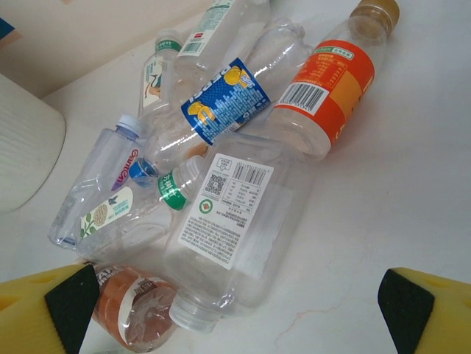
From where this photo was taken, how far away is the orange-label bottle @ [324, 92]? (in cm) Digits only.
21.7
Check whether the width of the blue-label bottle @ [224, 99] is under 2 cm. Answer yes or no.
No
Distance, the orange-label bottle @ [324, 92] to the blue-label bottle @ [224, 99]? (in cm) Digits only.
10.0
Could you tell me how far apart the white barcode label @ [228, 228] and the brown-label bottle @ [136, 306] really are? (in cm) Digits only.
9.7
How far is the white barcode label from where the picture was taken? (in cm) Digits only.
22.5
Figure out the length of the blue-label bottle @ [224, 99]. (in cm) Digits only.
20.1
